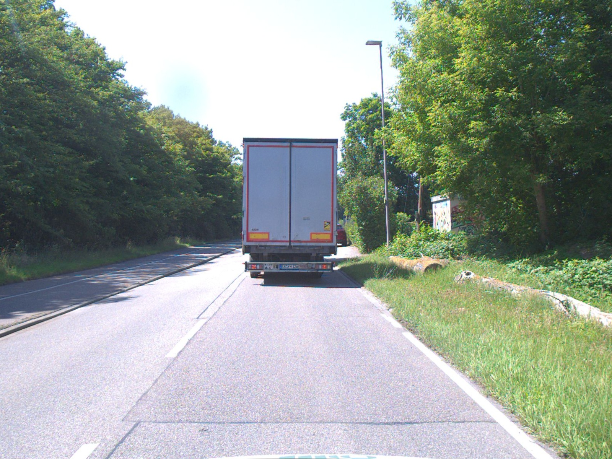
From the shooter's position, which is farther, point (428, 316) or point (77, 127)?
point (77, 127)

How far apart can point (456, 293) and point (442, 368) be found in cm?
495

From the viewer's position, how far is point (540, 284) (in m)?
11.0

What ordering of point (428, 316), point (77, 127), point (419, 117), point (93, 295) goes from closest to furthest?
point (428, 316) < point (93, 295) < point (419, 117) < point (77, 127)

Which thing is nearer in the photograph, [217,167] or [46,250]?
[46,250]

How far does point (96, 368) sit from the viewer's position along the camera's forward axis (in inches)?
277

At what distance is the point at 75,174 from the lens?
3157cm

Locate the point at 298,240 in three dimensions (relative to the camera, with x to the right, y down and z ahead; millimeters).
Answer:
(-205, 270, 16190)

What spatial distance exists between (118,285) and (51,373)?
1223 centimetres

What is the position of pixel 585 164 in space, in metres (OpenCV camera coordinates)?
(7.36, -1.63, 16.43)

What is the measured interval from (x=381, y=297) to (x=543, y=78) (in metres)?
7.57

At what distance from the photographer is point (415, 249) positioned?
67.6 ft

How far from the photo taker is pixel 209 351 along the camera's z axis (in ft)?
24.8

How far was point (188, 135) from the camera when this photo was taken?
59.5 m

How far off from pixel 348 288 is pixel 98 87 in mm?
25486

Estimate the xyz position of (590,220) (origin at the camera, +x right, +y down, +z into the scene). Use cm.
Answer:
(828, -24, 1817)

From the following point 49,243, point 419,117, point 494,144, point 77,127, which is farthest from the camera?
point 77,127

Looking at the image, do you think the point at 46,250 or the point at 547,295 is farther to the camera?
the point at 46,250

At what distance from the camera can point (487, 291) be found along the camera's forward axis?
11538mm

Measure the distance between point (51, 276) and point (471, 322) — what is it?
63.2 feet

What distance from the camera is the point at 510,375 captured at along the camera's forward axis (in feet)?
19.0

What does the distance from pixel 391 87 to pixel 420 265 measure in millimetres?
5319

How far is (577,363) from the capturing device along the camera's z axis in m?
5.93
